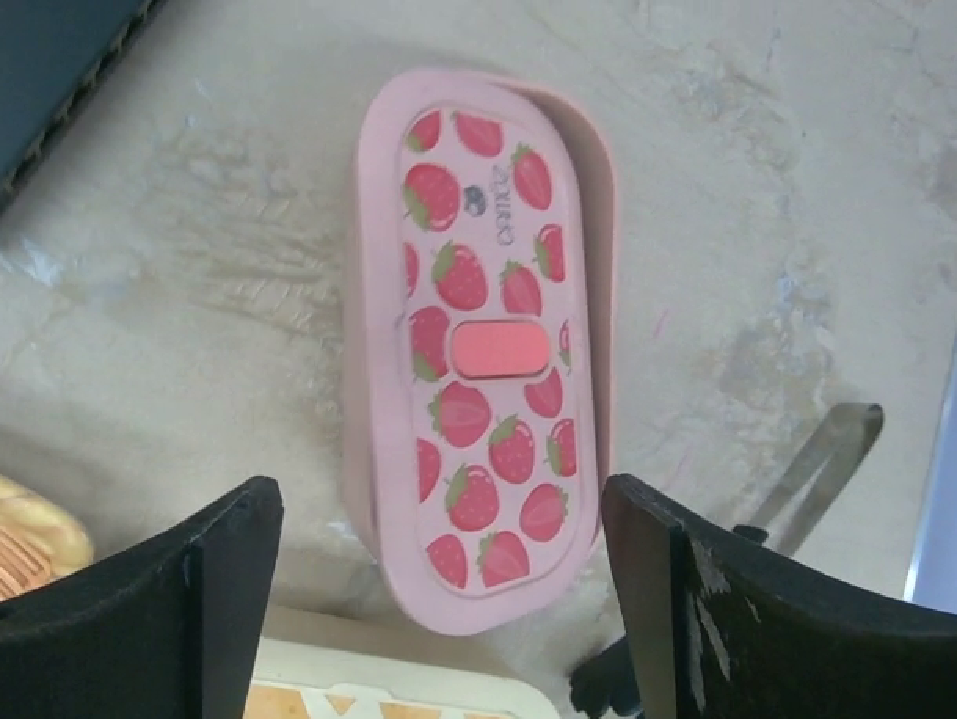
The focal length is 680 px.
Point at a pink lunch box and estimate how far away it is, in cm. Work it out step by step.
Position in the image: (479, 343)
Opposite edges: (473, 633), (482, 75)
Span in the image = sqrt((482 - 473)^2 + (633 - 75)^2) = 558 px
Actual span ≈ 18.9 cm
Distance = focal length * actual span / span in the image = 680 * 18.9 / 558 = 23.0 cm
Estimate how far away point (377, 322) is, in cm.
20.5
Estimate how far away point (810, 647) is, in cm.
6.5
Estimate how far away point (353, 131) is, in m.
0.266
